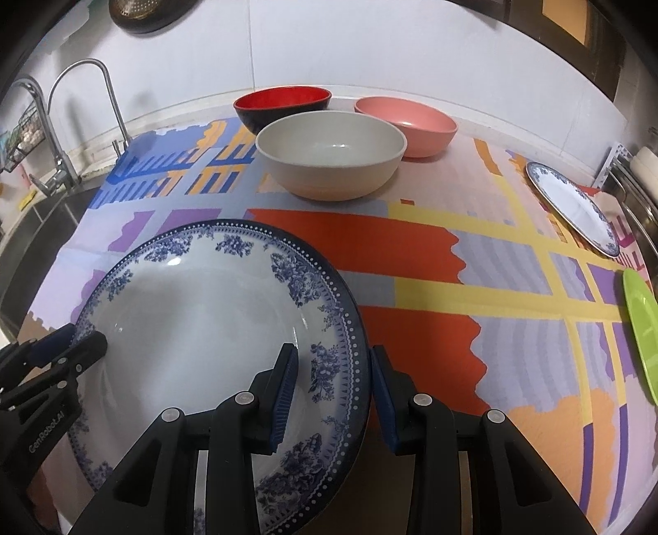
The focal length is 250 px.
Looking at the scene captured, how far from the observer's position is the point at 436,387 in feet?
0.41

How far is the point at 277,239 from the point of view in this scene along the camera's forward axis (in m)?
0.16

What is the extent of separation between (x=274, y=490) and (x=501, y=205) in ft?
1.04

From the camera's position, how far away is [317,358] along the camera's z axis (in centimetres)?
12.0

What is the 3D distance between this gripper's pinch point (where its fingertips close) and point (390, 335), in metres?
0.04

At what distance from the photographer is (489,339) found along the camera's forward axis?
142 millimetres

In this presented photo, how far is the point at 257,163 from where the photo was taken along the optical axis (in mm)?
256

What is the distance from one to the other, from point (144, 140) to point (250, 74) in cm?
21.6

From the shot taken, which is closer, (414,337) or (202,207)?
(414,337)

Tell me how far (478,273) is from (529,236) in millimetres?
108

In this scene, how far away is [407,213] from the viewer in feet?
0.69

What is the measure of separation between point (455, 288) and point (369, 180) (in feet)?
0.33

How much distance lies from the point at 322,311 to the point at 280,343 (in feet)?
0.09

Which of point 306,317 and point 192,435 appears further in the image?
point 306,317

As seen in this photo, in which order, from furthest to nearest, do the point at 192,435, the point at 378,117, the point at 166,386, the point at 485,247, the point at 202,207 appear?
the point at 378,117 → the point at 202,207 → the point at 485,247 → the point at 166,386 → the point at 192,435

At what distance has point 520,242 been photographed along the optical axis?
0.652ft

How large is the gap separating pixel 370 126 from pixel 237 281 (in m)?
0.20

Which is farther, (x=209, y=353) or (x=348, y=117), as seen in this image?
(x=348, y=117)

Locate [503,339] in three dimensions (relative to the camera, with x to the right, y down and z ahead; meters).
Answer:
(0.116, 0.038, 0.142)

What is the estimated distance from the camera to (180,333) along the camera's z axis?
0.14 meters

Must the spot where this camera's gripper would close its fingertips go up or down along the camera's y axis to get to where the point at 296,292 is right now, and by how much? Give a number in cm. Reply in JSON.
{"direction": "up", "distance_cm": 3.1}

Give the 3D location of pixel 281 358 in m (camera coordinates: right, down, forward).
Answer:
(-0.022, 0.032, 0.102)

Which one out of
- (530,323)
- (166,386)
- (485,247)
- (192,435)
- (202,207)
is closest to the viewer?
(192,435)

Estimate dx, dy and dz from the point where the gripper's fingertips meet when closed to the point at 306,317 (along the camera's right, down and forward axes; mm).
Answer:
(-15, -18, 4)

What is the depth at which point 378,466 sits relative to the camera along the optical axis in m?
0.10

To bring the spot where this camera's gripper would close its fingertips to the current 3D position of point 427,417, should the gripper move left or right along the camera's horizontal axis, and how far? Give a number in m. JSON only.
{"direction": "right", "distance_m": 0.028}

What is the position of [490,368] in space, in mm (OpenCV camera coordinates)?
(99, 53, 131)
